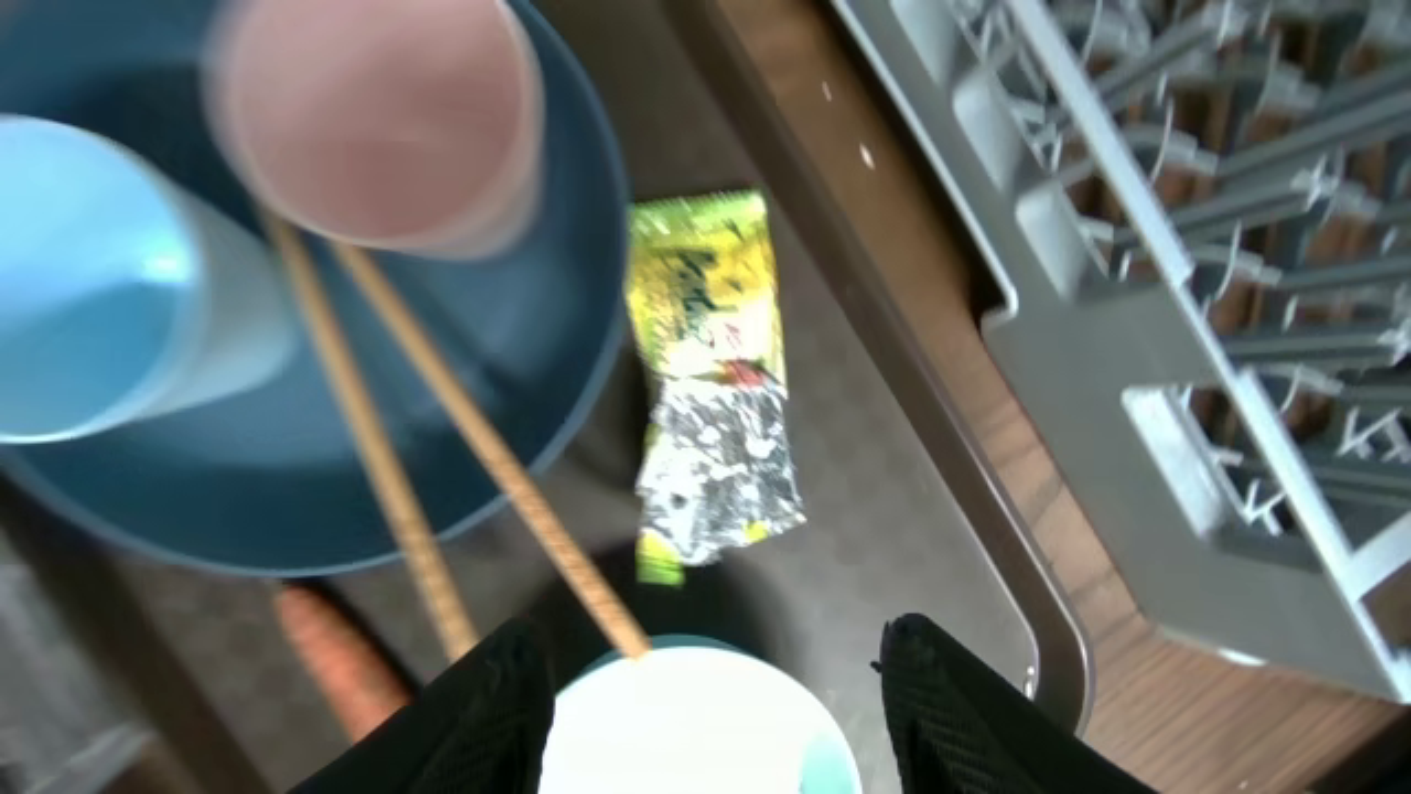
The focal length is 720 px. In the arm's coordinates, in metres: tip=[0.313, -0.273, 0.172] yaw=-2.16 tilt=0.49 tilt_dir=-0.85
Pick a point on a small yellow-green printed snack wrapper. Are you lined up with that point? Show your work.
Small yellow-green printed snack wrapper: at (717, 488)
Going straight down, the gripper lands at: (653, 517)
Gap right in the image ≈ 0.025 m
Gap up in the image ≈ 0.004 m
Image right, in the arm's axes = (cos(yaw), sin(yaw)) = (cos(-2.16), sin(-2.16)) = (-0.556, -0.831)
Image up, in the arm's axes = (-sin(yaw), cos(yaw)) = (0.831, -0.556)
Move = gap right · image right + gap up · image up = 0.025 · (-0.556, -0.831) + 0.004 · (0.831, -0.556) = (-0.011, -0.023) m
Goal = tip + move = (0.313, -0.273) + (-0.011, -0.023) = (0.302, -0.296) m
Distance to move = √((-0.011)² + (-0.023)²) = 0.025 m
Lined up (within 0.02 m)? 0.025 ≥ 0.02, so no
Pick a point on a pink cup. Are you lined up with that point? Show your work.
Pink cup: at (375, 91)
Going straight down, the gripper lands at: (653, 517)
Gap right in the image ≈ -0.073 m
Gap up in the image ≈ 0.110 m
Image right, in the arm's axes = (cos(yaw), sin(yaw)) = (cos(-2.16), sin(-2.16)) = (-0.556, -0.831)
Image up, in the arm's axes = (-sin(yaw), cos(yaw)) = (0.831, -0.556)
Move = gap right · image right + gap up · image up = -0.073 · (-0.556, -0.831) + 0.110 · (0.831, -0.556) = (0.132, 0.000) m
Goal = tip + move = (0.313, -0.273) + (0.132, 0.000) = (0.445, -0.273) m
Distance to move = √(0.132² + 0.000²) = 0.132 m
Lined up (within 0.02 m)? 0.132 ≥ 0.02, so no
